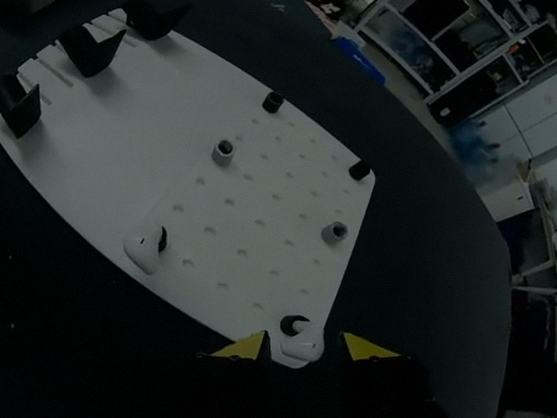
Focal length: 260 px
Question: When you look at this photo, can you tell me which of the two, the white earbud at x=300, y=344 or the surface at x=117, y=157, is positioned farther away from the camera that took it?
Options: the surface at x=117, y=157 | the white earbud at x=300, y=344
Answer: the surface at x=117, y=157

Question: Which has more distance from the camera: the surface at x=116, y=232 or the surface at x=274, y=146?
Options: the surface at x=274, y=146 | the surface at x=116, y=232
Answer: the surface at x=274, y=146

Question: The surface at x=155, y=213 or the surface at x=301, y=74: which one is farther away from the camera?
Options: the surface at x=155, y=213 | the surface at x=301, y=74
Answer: the surface at x=301, y=74

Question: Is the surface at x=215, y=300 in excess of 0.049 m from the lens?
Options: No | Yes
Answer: Yes

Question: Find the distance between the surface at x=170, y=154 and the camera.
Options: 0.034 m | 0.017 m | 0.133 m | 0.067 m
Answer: 0.133 m

